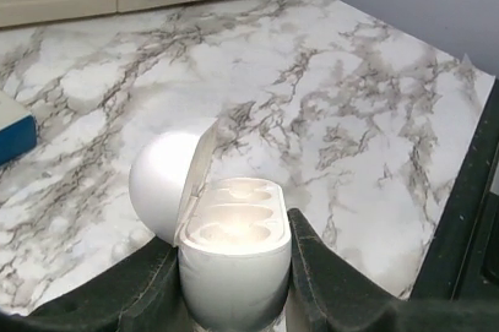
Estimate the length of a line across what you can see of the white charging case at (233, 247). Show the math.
Physical span ~ 4.6 cm
Endpoints: (172, 131), (273, 322)
Apparent span = sqrt((273 - 172)**2 + (322 - 131)**2) = 216 px
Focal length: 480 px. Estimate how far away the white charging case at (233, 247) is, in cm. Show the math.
Depth = focal length * physical span / apparent span = 480 * 4.6 / 216 = 10.2 cm
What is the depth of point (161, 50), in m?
0.50
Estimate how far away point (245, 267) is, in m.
0.09
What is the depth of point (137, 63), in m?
0.48
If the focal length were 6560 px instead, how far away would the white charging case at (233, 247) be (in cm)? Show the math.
Depth = focal length * physical span / apparent span = 6560 * 4.6 / 216 = 139.7 cm
